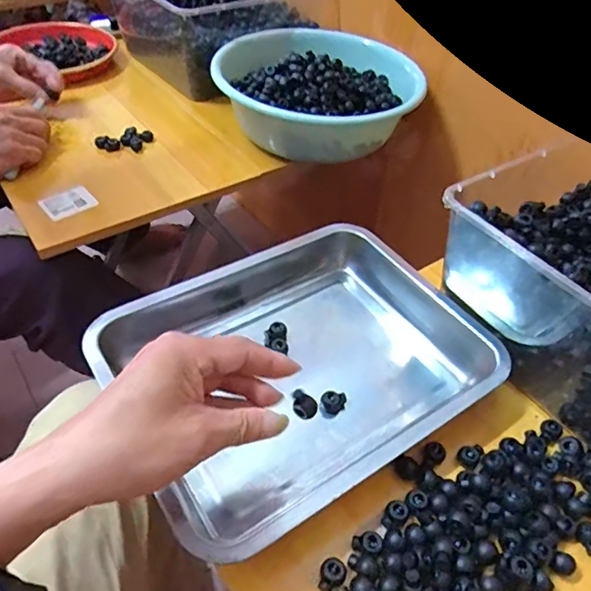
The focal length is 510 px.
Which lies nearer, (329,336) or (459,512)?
(459,512)

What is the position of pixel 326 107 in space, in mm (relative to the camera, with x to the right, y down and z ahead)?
(43, -260, 705)

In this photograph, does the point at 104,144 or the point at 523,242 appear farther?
the point at 104,144

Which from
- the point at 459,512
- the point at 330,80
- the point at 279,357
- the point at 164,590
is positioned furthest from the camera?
the point at 330,80

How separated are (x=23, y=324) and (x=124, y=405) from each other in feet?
1.481

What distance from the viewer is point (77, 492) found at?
25.1 cm

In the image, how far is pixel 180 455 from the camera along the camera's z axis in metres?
0.266

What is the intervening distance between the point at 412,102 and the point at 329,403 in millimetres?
468

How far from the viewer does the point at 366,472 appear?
36.1 centimetres

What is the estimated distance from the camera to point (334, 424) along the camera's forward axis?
1.474 ft

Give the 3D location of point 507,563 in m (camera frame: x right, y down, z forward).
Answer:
(0.145, 0.184, 0.350)

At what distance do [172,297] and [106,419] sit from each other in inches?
9.02

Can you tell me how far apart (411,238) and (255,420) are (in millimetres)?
675

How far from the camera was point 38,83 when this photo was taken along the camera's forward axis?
0.780m

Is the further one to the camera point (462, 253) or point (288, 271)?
point (288, 271)

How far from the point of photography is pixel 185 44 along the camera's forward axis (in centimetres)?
78.4

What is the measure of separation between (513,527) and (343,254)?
0.310 m

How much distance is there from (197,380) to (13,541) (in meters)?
0.118

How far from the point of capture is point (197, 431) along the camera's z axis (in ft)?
0.887

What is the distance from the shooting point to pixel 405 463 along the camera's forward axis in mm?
406

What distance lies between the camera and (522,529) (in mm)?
371

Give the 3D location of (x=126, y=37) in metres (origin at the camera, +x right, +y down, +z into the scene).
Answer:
(-0.323, -0.492, 0.975)

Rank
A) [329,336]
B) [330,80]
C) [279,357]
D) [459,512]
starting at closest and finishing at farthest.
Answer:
[279,357] → [459,512] → [329,336] → [330,80]
